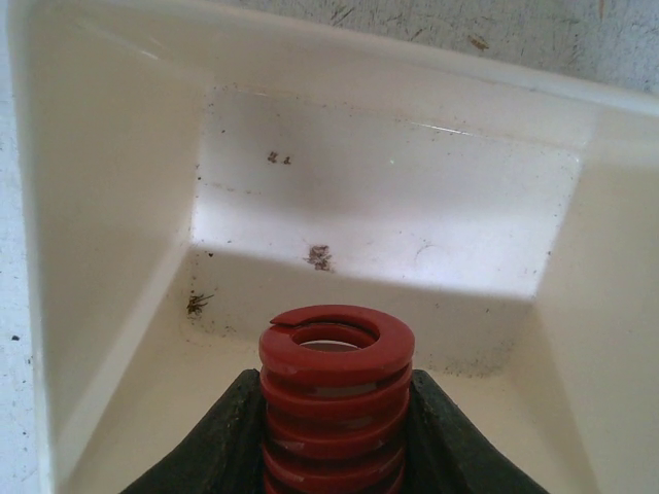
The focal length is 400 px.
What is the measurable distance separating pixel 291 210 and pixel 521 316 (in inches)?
3.73

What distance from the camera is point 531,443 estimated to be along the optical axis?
0.130 meters

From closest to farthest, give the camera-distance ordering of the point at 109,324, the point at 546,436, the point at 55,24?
the point at 55,24
the point at 109,324
the point at 546,436

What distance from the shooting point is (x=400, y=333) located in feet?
0.288

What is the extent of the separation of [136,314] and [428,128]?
4.16 inches

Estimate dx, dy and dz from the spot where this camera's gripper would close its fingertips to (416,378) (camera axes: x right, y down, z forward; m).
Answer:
(0.016, -0.008, -0.014)

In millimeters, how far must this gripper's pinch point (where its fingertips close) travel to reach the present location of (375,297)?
57

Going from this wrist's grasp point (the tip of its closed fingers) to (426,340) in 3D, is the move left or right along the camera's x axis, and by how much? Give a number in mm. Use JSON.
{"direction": "right", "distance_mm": 34}

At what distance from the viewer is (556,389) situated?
5.15 inches

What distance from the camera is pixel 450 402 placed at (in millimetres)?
71

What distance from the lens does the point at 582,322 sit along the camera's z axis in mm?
124

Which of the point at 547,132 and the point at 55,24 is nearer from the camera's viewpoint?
the point at 55,24

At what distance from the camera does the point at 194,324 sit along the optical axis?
152mm

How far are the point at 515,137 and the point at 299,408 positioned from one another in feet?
0.368

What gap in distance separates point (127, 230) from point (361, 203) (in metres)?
0.072

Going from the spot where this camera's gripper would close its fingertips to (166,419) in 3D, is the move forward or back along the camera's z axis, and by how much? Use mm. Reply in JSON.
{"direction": "forward", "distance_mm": 25}

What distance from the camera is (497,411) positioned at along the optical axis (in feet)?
0.475

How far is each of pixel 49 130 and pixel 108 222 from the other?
0.028 m

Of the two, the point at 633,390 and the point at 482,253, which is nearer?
the point at 633,390

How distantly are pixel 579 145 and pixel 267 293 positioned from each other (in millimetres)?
120

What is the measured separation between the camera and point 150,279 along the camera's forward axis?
11.9 centimetres

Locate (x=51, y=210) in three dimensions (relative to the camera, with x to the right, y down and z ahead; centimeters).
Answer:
(-5.2, -0.8, 7.3)

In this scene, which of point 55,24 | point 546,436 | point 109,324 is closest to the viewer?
point 55,24

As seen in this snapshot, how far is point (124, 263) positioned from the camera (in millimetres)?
102

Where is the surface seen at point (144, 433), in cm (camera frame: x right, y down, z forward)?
(-5.4, 5.2, 11.3)

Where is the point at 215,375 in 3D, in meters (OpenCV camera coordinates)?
(-0.042, 0.043, 0.139)

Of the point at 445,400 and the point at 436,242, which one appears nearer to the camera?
the point at 445,400
